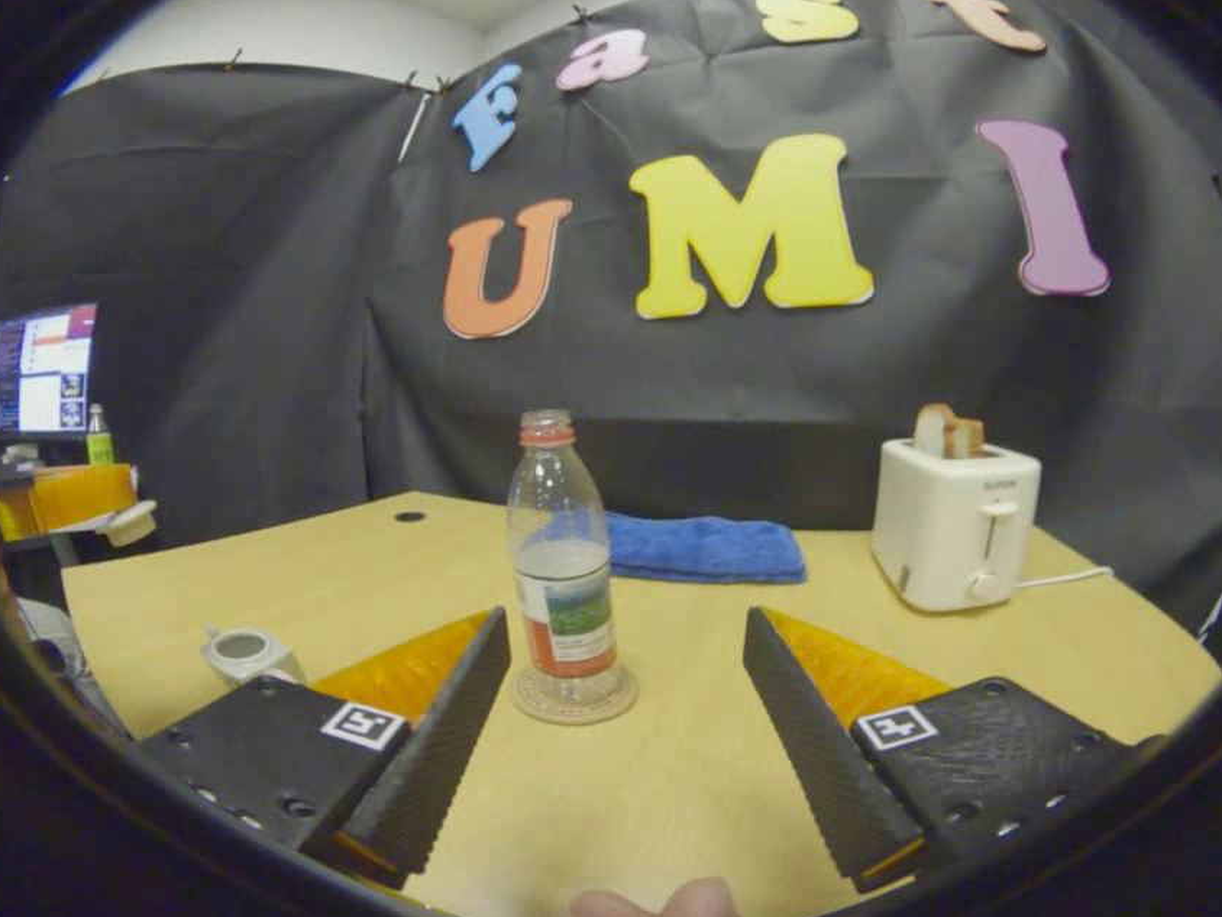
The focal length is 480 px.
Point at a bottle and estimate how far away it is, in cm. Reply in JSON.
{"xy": [553, 504], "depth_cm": 24.7}
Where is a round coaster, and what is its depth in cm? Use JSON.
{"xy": [542, 707], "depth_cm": 26.3}
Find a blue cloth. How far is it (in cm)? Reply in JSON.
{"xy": [702, 548], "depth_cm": 54.0}
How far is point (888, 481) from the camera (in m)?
0.504
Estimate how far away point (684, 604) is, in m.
0.440
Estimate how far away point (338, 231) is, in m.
0.890
